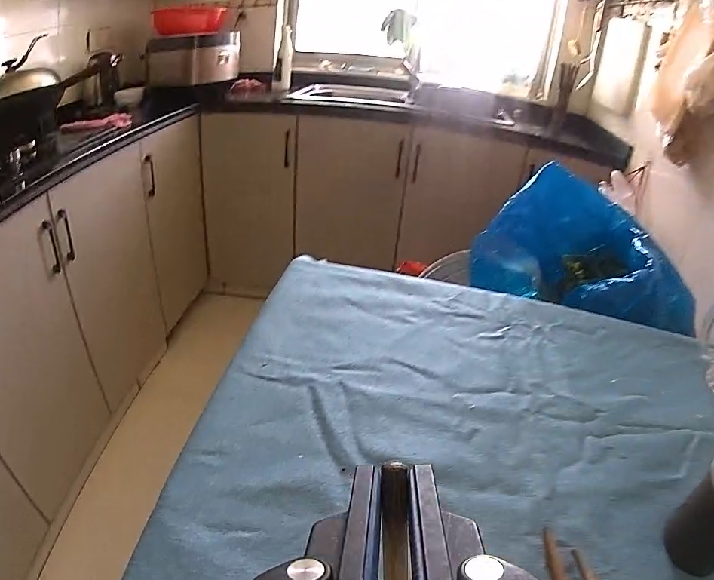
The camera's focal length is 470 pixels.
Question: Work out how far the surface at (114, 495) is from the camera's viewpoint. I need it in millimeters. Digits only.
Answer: 1022

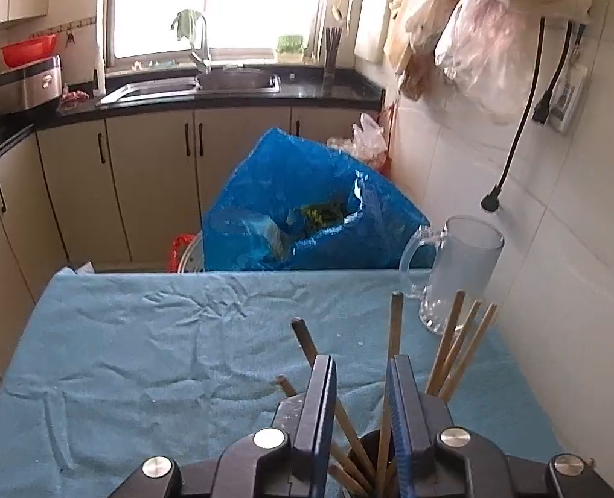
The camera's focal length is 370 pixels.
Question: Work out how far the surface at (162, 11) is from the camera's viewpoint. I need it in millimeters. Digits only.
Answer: 1551

